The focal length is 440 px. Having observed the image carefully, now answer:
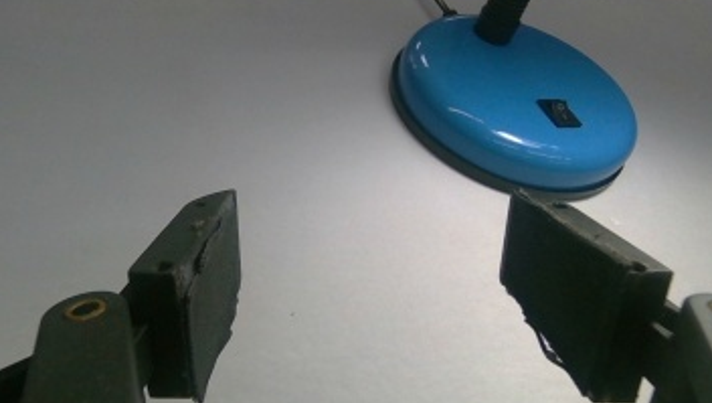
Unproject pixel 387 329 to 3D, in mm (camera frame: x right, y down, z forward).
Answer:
(12, 48, 166)

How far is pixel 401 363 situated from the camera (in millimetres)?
159

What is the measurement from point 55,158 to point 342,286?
13.4cm

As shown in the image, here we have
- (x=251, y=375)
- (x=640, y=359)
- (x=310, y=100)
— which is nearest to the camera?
(x=640, y=359)

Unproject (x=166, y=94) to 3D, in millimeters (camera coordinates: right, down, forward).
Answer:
(-97, -55, 220)

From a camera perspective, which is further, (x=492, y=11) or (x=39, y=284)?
(x=492, y=11)

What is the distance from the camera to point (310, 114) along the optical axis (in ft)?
0.769

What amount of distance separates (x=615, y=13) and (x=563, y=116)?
25.7 cm

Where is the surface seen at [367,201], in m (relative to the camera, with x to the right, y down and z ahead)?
(0.005, 0.000, 0.205)

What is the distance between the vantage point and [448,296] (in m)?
0.182

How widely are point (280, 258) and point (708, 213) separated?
243 millimetres

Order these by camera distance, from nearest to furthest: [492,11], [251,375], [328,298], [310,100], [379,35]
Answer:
[251,375] < [328,298] < [310,100] < [492,11] < [379,35]

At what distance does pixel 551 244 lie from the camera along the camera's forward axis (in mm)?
87

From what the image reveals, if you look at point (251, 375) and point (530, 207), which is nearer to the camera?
point (530, 207)

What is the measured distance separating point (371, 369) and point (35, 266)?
0.413ft

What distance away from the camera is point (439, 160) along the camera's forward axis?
234 millimetres

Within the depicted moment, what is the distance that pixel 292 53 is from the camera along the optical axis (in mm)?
265

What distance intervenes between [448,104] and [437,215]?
5.9cm

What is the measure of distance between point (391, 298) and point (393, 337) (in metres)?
0.016

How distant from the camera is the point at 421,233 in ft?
0.654

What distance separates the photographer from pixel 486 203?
221mm

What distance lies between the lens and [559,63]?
0.274 meters

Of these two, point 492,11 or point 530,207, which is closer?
point 530,207
